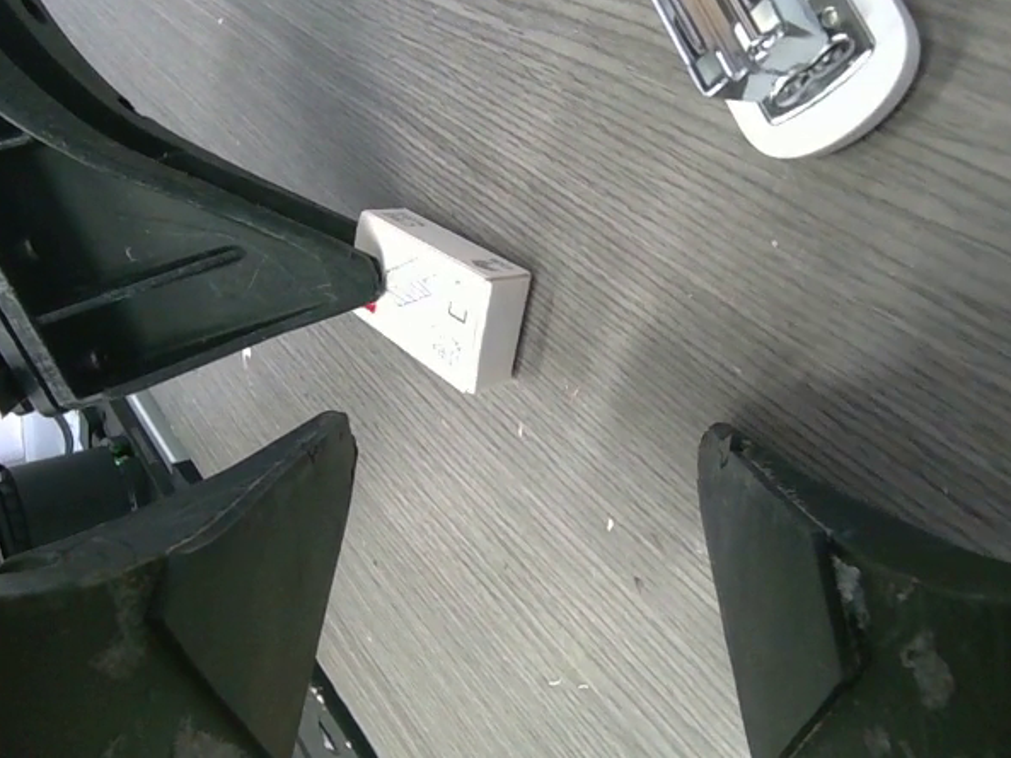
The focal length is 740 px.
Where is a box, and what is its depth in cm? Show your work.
Location: (445, 314)
Endpoints: (407, 352), (465, 239)
Size in the image = √((465 - 407)² + (352 - 239)²) = 127 px
Real size ≈ 3.3 cm
Depth = focal length · real size / size in the image = 740 · 3.3 / 127 = 19.2 cm
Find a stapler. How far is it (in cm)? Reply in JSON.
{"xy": [781, 9], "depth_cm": 10.1}
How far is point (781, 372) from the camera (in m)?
0.14
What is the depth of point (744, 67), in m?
0.11
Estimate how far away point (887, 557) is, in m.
0.08
